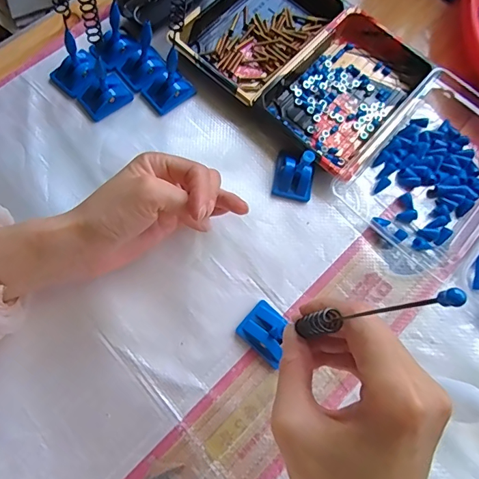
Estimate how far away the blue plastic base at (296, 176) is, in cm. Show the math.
Edge pixels: (306, 150), (298, 202)
Real span ≈ 4.5 cm
Span in the image = √((306 − 298)² + (202 − 150)²) = 53 px
Focal length ≈ 430 px
Depth = focal length × real span / span in the image = 430 × 4.5 / 53 = 36.5 cm
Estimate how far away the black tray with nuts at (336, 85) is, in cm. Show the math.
Edge pixels: (389, 33), (301, 144)
Real span ≈ 13.5 cm
Span in the image = √((389 − 301)² + (144 − 33)²) = 142 px
Depth = focal length × real span / span in the image = 430 × 13.5 / 142 = 40.9 cm
